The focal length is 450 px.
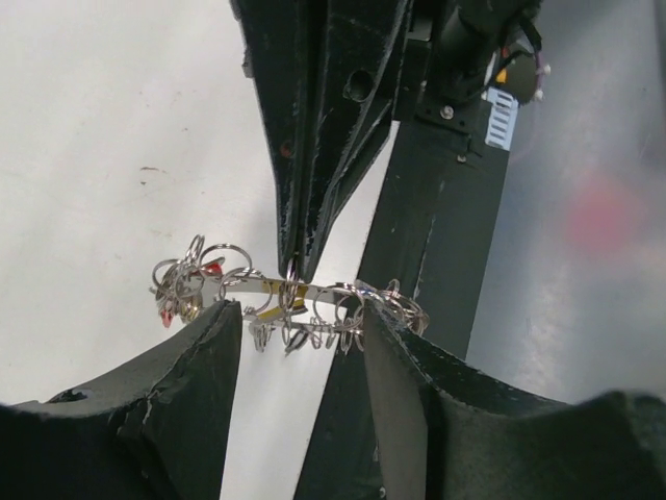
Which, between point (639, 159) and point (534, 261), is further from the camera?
point (639, 159)

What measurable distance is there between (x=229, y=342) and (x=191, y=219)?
0.344 meters

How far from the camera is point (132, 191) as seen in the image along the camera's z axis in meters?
0.442

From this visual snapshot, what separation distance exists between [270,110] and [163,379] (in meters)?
0.099

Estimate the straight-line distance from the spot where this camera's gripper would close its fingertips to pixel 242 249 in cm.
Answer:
30.8

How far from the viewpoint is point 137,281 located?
16.71 inches

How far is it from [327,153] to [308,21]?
41mm

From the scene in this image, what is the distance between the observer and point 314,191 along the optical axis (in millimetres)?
161

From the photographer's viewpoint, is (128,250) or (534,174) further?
(534,174)

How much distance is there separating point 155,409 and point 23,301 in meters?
0.429

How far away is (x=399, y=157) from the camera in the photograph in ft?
1.627

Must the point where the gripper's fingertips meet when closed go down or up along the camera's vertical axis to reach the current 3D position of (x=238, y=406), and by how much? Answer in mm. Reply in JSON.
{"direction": "down", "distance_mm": 126}

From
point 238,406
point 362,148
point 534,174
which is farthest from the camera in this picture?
point 534,174

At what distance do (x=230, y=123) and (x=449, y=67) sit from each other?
0.250 meters

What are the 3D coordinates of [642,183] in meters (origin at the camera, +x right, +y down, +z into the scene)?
(0.358, -0.077, 0.541)

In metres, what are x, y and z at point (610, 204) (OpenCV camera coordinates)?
(0.313, -0.051, 0.528)

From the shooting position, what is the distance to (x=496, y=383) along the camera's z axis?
0.082 meters

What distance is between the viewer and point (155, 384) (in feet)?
0.253

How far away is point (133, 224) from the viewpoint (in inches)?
17.13

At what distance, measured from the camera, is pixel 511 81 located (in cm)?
54.1

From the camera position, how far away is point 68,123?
1.454ft

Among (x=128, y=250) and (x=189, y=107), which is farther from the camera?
(x=189, y=107)

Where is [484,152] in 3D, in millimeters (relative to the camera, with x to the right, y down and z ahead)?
(168, -108, 513)

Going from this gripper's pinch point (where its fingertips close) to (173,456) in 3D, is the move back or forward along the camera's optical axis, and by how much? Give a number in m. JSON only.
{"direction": "back", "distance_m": 0.075}

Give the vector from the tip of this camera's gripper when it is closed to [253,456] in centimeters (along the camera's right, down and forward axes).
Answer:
(-6.3, 17.0, 26.0)

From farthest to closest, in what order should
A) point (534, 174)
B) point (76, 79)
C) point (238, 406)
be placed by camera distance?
point (534, 174)
point (76, 79)
point (238, 406)

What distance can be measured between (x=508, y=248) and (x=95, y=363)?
43.1cm
